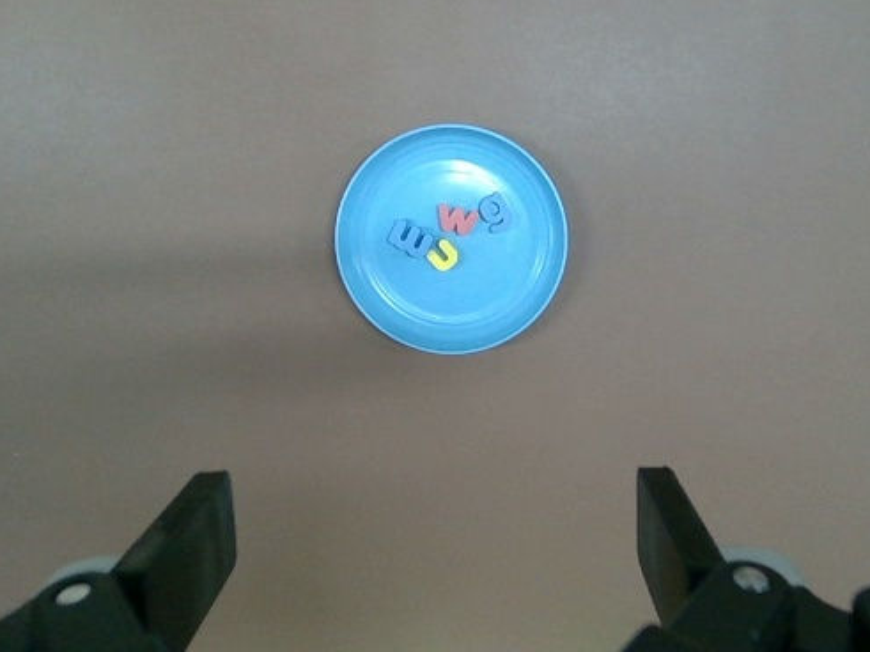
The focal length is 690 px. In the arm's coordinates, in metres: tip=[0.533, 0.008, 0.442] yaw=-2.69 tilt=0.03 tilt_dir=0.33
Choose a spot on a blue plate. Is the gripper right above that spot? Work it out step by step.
Blue plate: at (452, 231)
Going straight down, the gripper lands at: (482, 242)
Offset right in the image ~ -0.025 m
Offset up in the image ~ 0.010 m
Image right, in the arm's axes = (cos(yaw), sin(yaw)) = (cos(-2.69), sin(-2.69)) = (-0.900, -0.436)
Image up, in the arm's axes = (-sin(yaw), cos(yaw)) = (0.436, -0.900)
Move = offset right * image right + offset up * image up = -0.025 * (-0.900, -0.436) + 0.010 * (0.436, -0.900) = (0.027, 0.002) m
New position = tip + move = (0.533, 0.008) + (0.027, 0.002) = (0.560, 0.010) m
Distance to move = sqrt(0.027**2 + 0.002**2) = 0.027 m
Lined up (within 0.02 m)? 0.027 >= 0.02, so no
